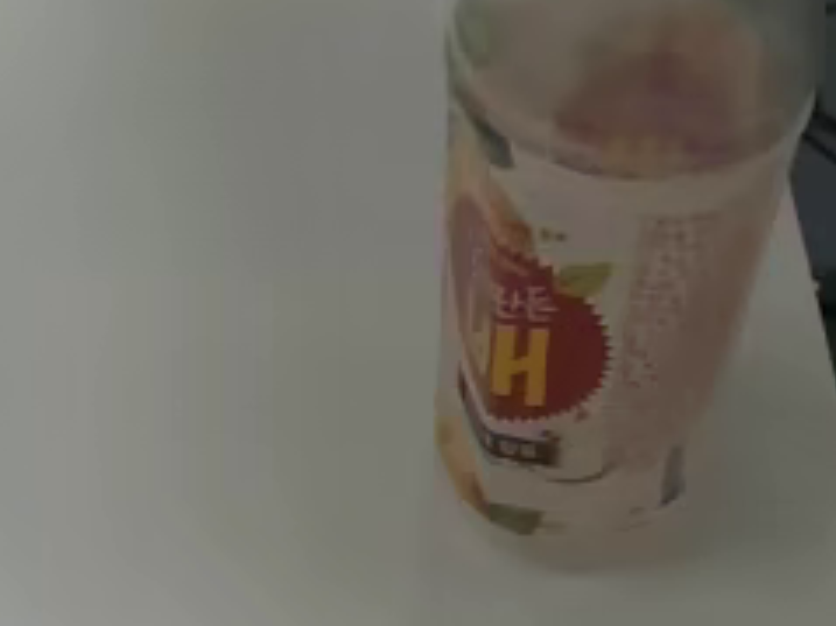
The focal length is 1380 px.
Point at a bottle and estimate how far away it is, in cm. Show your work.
Location: (624, 173)
Endpoints: (451, 88), (814, 98)
Span in pixels = √((814 - 451)² + (98 - 88)²) = 363 px
Real span ≈ 6.4 cm
Distance from the camera = focal length × real span / span in pixels = 1380 × 6.4 / 363 = 24.3 cm
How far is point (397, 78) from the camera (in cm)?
44.7
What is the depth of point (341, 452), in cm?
35.9
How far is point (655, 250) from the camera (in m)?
0.247
